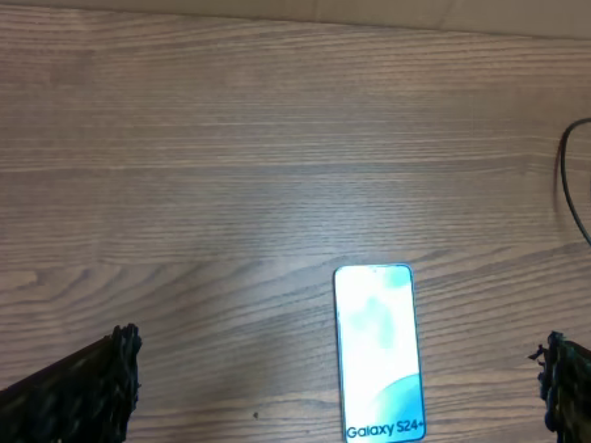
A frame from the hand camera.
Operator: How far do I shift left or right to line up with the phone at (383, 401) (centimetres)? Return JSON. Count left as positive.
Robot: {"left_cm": -3.5}
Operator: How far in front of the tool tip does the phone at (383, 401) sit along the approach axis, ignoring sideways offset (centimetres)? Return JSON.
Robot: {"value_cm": 19.3}
